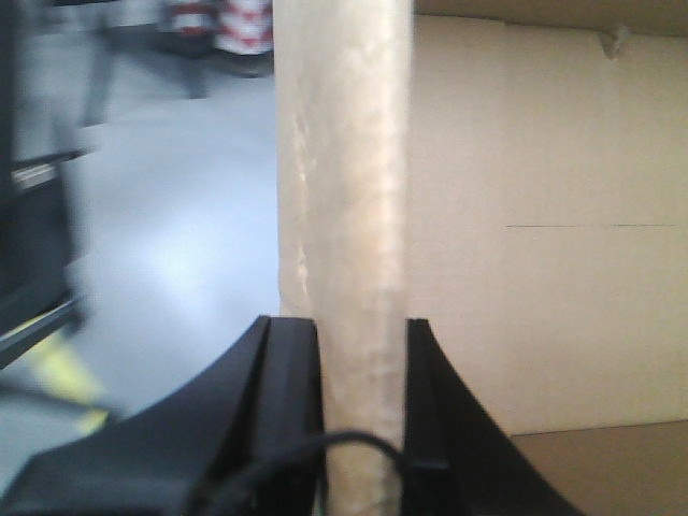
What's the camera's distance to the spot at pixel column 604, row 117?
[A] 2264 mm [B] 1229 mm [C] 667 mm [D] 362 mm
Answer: D
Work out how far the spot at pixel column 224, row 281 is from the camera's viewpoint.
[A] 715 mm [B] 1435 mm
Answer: B
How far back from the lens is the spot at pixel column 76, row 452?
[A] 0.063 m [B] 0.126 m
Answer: A
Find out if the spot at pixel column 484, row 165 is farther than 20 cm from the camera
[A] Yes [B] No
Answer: A
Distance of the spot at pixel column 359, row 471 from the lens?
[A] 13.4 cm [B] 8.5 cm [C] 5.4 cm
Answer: B
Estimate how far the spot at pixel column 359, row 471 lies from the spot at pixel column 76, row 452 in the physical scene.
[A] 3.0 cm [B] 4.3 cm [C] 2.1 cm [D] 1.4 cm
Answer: B
